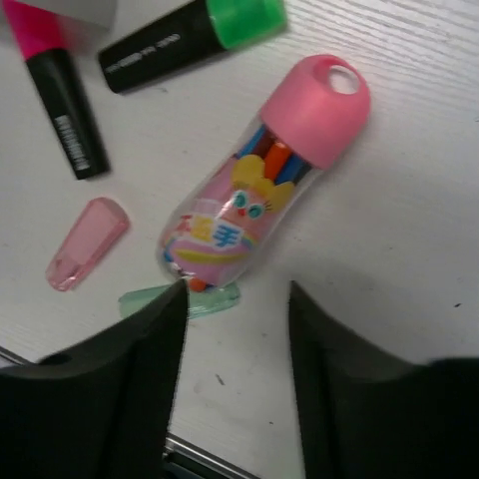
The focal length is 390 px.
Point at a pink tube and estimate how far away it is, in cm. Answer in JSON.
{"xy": [253, 201], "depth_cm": 18.4}
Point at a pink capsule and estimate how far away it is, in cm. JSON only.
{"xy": [86, 242], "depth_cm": 25.8}
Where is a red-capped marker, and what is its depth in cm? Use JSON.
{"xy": [59, 70], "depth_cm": 22.2}
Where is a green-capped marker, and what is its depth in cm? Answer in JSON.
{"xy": [193, 35], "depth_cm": 19.2}
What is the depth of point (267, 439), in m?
0.283
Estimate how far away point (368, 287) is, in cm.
22.4
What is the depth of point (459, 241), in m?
0.202
